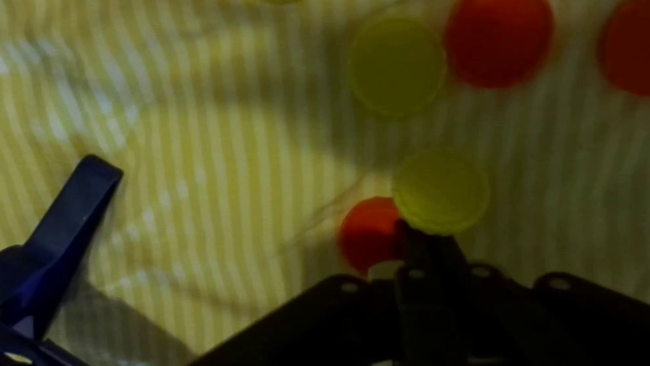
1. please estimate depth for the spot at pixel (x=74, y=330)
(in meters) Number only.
0.212
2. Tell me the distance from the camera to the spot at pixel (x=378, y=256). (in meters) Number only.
0.171
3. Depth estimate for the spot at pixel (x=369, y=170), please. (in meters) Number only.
0.169
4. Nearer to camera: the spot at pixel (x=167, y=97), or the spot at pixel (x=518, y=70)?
spot at pixel (x=518, y=70)
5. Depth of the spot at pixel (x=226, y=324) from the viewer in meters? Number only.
0.194
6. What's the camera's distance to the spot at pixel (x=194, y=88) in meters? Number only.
0.169
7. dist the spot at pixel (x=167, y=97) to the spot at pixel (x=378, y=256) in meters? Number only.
0.094
